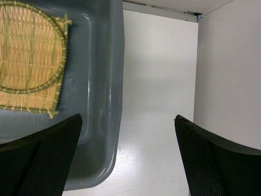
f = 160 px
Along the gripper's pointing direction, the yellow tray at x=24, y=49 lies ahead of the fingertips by 19.8 cm.
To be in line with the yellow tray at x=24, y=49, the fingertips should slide 21.8 cm left.
